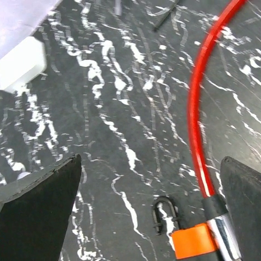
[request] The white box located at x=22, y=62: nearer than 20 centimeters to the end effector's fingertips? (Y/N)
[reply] N
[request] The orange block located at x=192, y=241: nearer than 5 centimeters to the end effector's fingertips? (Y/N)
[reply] N
